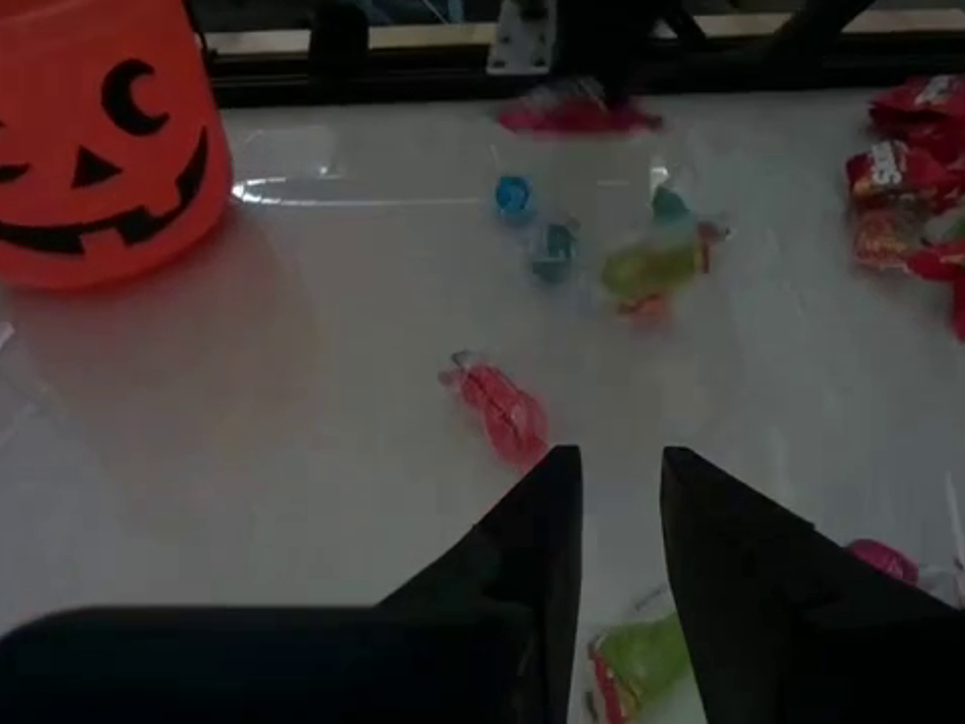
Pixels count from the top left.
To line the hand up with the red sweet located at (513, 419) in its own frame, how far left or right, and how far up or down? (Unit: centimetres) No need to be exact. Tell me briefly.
It's 3 centimeters to the left and 5 centimeters down.
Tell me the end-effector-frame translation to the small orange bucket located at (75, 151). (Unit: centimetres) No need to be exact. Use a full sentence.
The TCP reaches the small orange bucket located at (75, 151) after a tool-frame translation of 23 centimeters to the left, 5 centimeters up and 21 centimeters forward.
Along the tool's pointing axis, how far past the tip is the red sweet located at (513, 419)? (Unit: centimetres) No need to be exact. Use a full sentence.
The fingertips would draw even with the red sweet located at (513, 419) after a forward move of 14 centimeters.
